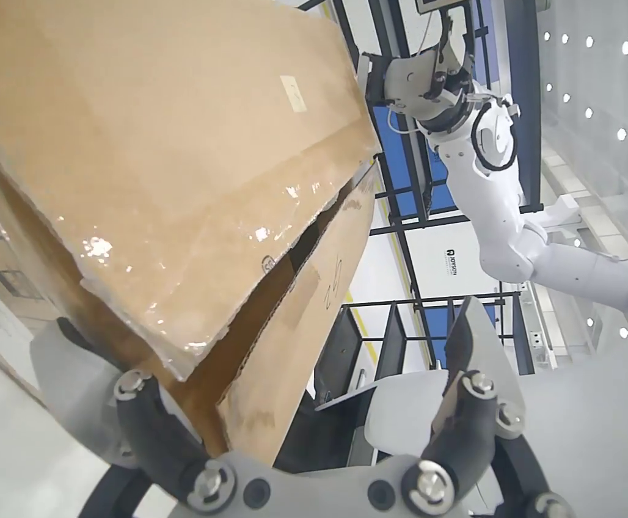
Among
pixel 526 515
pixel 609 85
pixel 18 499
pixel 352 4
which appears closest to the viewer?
pixel 526 515

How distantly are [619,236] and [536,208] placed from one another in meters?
4.529

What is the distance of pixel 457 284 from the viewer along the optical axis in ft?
11.700

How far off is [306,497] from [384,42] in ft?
3.246

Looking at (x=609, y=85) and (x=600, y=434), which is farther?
(x=609, y=85)

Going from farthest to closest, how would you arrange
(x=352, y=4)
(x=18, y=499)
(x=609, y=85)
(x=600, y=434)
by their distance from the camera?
(x=609, y=85) → (x=352, y=4) → (x=600, y=434) → (x=18, y=499)

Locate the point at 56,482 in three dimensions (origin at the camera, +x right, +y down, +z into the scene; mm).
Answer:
(-195, 167, 192)

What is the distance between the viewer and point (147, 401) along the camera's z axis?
68 millimetres

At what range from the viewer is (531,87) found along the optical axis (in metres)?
0.759

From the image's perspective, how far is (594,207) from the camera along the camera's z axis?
416.7 cm

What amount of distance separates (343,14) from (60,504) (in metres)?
3.250

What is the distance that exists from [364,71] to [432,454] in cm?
34.9

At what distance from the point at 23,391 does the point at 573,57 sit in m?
6.681

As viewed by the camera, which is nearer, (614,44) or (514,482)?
(514,482)

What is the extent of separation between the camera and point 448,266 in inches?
136.84

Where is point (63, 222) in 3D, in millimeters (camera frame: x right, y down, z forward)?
(-58, -9, 67)

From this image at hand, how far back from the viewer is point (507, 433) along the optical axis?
0.227 ft

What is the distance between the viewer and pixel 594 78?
13.428ft

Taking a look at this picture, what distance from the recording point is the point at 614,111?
3.902m

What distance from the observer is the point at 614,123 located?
3.935m

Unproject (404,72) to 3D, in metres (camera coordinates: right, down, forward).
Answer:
(0.091, -0.188, 0.305)

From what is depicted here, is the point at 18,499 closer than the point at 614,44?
Yes

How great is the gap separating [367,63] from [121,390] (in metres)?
0.355
